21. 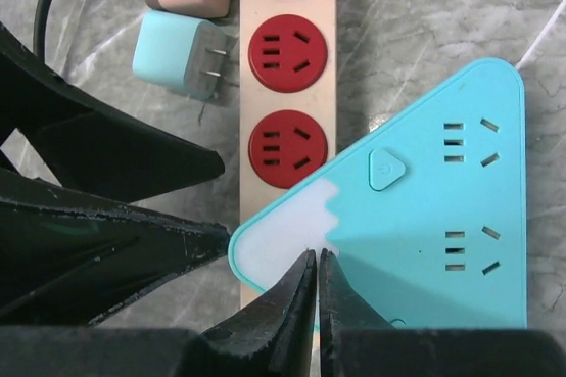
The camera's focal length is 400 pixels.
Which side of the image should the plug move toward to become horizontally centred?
right
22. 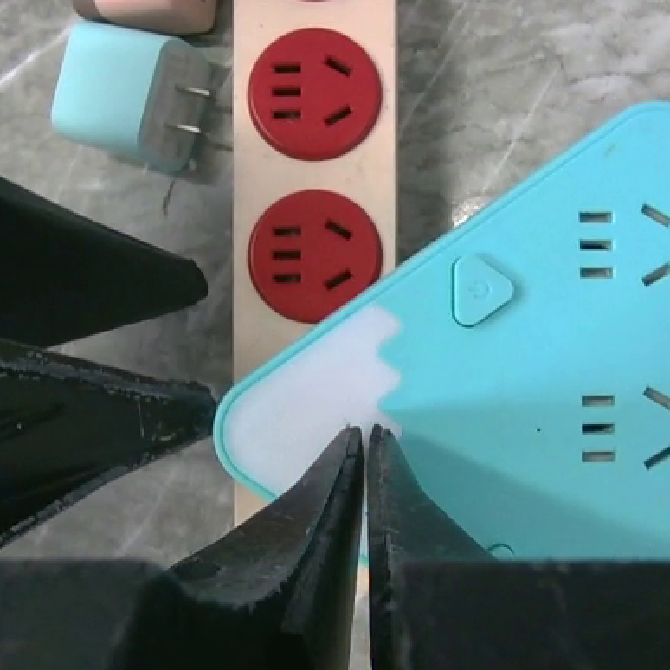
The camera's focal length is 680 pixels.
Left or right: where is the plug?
left
